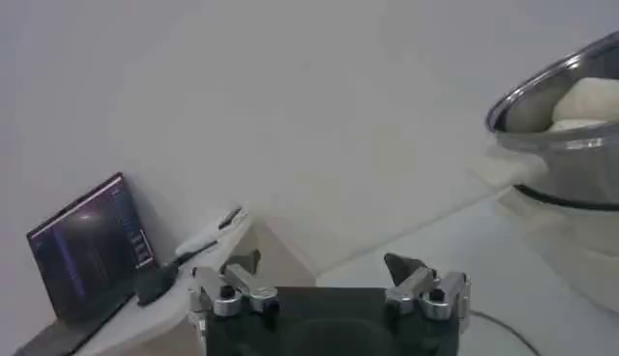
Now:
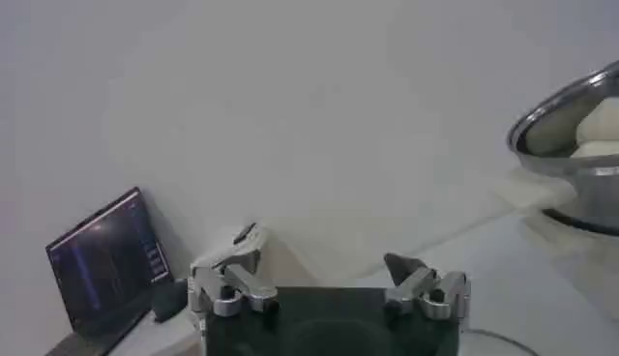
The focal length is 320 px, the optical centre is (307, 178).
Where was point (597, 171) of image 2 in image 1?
[567, 145]
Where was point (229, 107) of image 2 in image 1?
[213, 90]
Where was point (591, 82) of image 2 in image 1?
[567, 64]
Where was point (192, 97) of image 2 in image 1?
[175, 79]
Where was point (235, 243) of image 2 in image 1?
[220, 227]
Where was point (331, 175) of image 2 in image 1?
[316, 159]
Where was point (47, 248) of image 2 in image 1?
[28, 235]
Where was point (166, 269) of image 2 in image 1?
[151, 254]
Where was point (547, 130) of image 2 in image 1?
[525, 110]
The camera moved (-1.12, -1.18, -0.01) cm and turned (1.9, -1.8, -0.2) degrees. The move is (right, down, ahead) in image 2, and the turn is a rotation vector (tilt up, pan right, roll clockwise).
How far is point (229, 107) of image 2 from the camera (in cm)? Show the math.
Same point in image 1: (213, 90)
Lens distortion: small
With the camera's turn undone = (213, 90) rotated by (-1.9, 1.8, 0.2) degrees = (225, 102)
Shift in y = 102 - 107 = -5 px, too small to triangulate
Depth by eye ≈ 68.7 cm
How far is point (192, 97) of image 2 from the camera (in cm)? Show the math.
Same point in image 1: (175, 79)
Lens distortion: small
With the camera's turn undone = (175, 79) rotated by (-1.9, 1.8, 0.2) degrees = (188, 91)
Shift in y = 91 - 97 = -6 px, too small to triangulate
Depth by eye ≈ 69.6 cm
